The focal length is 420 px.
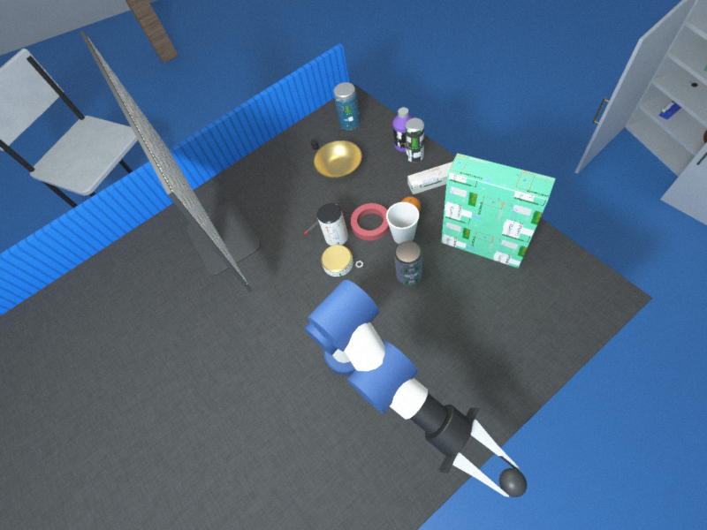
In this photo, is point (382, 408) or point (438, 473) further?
point (438, 473)

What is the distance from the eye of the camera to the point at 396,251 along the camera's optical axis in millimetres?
1000

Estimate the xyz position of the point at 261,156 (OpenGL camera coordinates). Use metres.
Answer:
(-0.309, 0.362, -1.388)

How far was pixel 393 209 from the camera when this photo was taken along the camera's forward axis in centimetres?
110.5

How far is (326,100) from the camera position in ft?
5.052

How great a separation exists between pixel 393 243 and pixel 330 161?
1.219 feet

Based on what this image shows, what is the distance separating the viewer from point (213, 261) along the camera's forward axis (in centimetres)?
119.7

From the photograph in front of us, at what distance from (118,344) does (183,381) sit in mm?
232

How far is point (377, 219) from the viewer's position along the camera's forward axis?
1.201 metres

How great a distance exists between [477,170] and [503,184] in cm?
6.1

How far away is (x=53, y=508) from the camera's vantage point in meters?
0.940

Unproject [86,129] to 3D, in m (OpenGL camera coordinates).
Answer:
(-1.405, 0.713, -2.183)

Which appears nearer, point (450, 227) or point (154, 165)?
point (154, 165)

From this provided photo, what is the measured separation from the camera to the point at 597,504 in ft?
4.874

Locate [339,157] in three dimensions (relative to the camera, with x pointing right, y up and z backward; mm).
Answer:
(-44, 344, -1331)

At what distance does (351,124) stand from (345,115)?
0.041 m

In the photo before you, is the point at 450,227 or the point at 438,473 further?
the point at 450,227

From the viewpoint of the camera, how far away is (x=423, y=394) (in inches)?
25.89

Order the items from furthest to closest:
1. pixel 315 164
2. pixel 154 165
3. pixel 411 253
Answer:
pixel 315 164
pixel 411 253
pixel 154 165

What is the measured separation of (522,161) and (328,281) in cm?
163.3

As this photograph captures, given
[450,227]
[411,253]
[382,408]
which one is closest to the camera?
[382,408]

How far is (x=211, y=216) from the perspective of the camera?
4.193ft

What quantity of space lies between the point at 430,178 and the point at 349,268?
0.359 meters
